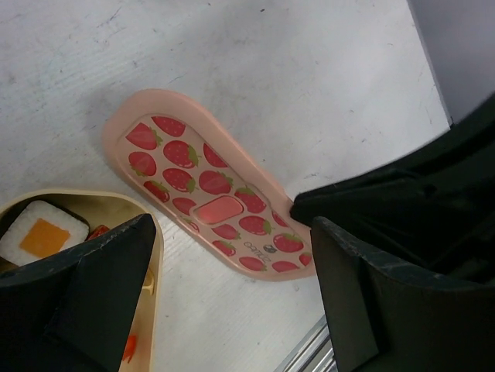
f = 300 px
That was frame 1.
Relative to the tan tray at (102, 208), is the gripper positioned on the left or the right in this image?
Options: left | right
right
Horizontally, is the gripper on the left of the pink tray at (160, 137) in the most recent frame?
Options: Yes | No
No
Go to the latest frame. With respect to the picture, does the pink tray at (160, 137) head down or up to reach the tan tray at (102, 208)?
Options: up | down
down
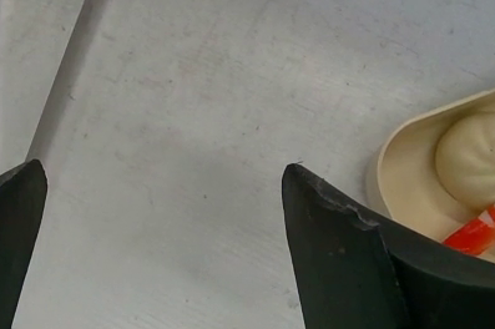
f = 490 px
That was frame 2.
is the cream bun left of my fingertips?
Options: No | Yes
No
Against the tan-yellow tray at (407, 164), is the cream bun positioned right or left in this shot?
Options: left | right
right
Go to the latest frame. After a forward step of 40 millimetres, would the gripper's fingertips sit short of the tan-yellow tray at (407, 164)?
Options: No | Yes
Yes
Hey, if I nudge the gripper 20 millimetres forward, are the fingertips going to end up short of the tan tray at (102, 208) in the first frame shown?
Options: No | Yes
Yes
